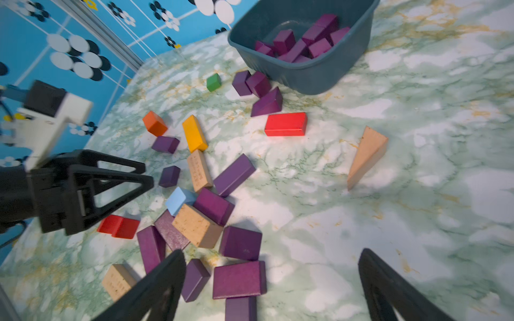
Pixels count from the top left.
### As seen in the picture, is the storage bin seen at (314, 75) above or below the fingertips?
In the picture, the storage bin seen at (314, 75) is above the fingertips.

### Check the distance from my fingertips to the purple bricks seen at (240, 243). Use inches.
Estimated at 4.6 inches.

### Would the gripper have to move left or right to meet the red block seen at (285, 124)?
Right, that's it.

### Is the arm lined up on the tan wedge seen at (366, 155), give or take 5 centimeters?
No

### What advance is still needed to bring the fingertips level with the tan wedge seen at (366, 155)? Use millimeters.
It's 102 millimeters.

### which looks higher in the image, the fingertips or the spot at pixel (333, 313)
The fingertips are higher in the image.

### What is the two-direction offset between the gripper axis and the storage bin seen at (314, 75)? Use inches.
You'd move 2.4 inches right and 2.8 inches up.

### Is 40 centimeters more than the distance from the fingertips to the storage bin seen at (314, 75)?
Yes

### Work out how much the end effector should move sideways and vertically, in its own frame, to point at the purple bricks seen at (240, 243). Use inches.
It's 1.2 inches left and 3.3 inches down.

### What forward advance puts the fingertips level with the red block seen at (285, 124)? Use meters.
About 0.188 meters along the axis.

